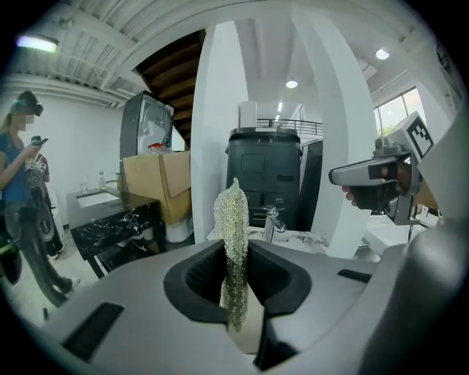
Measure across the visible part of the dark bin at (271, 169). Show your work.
True span ≈ 52.7 cm
Opposite edges: (227, 176), (299, 179)
Apparent span = √((299 − 227)² + (179 − 176)²) = 72 px
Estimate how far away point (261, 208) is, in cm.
77.5
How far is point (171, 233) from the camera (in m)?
1.03
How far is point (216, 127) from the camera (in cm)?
91.3
